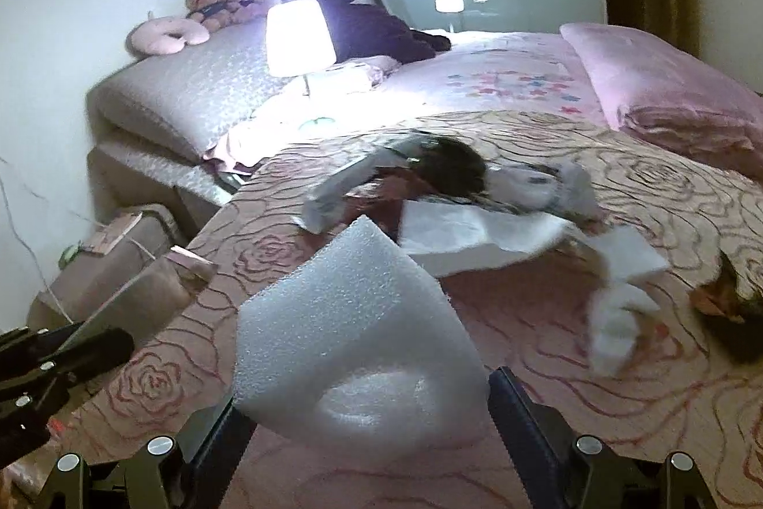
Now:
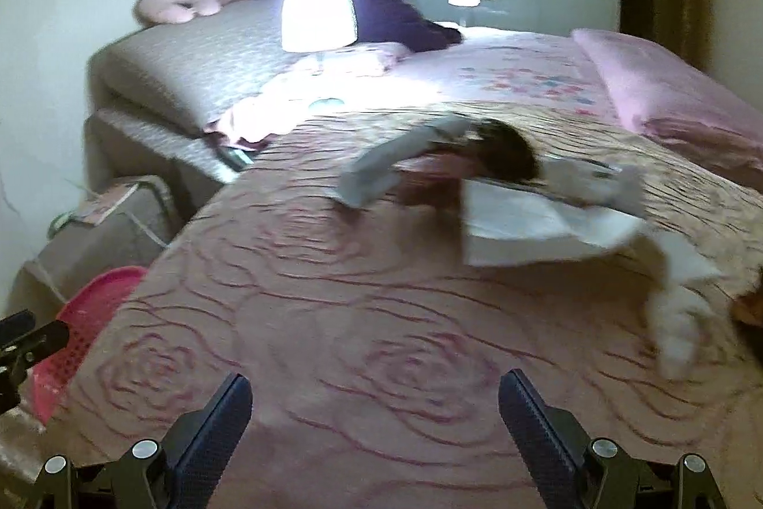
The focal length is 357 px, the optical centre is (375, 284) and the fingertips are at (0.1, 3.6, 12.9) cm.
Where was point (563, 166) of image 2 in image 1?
[504, 176]
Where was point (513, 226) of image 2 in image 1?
[441, 240]
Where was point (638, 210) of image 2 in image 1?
[588, 209]
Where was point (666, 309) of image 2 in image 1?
[605, 307]
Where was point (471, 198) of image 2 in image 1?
[406, 218]
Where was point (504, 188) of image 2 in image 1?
[445, 204]
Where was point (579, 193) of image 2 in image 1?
[520, 200]
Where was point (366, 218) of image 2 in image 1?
[327, 240]
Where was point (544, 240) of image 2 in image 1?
[464, 251]
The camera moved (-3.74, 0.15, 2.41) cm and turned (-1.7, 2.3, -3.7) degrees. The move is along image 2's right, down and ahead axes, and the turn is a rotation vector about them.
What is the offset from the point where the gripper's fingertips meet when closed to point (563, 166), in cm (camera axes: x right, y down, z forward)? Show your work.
Match in image 1: (504, 176)
Lens distortion: too large to triangulate
Depth by eye: about 18.8 cm
Right of the camera: about 11.5 cm
Down from the camera: about -7.2 cm
Offset = (right, down, depth) - fingertips = (11.5, -7.2, 18.8) - (0.1, 3.6, 12.9) = (11.4, -10.8, 5.9) cm
If I closed now, would that point be between the fingertips? no
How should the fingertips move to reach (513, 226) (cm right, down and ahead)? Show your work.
Match in image 1: (441, 240)
Lens distortion: too large to triangulate
Depth by eye: about 15.5 cm
Right of the camera: about 6.4 cm
Down from the camera: about -2.7 cm
Offset = (right, down, depth) - fingertips = (6.4, -2.7, 15.5) - (0.1, 3.6, 12.9) = (6.3, -6.3, 2.6) cm
If I closed now, would that point be between the fingertips? no
